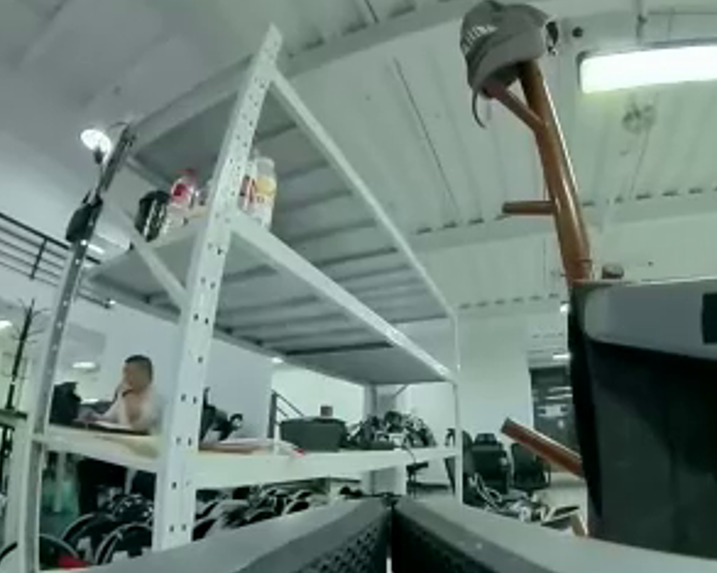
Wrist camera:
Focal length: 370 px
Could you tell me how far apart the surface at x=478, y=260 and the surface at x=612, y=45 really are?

243 cm

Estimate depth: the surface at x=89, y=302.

500 cm

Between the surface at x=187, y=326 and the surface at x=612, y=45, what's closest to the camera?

the surface at x=187, y=326

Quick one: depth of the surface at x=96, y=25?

278 cm

